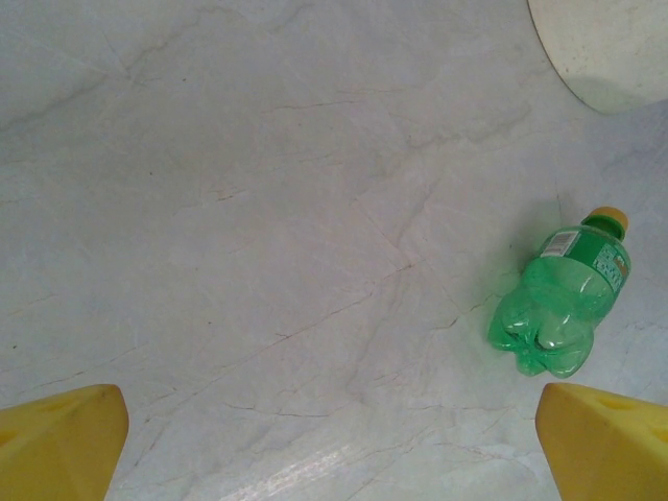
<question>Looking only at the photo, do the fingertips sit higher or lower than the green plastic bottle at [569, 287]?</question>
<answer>lower</answer>
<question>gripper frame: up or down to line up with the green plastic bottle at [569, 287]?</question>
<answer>down</answer>
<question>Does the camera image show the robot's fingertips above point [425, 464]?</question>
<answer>yes</answer>
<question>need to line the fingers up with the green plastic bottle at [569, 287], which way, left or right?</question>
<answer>right</answer>
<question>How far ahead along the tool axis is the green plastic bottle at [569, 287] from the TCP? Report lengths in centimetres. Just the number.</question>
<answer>16.3</answer>
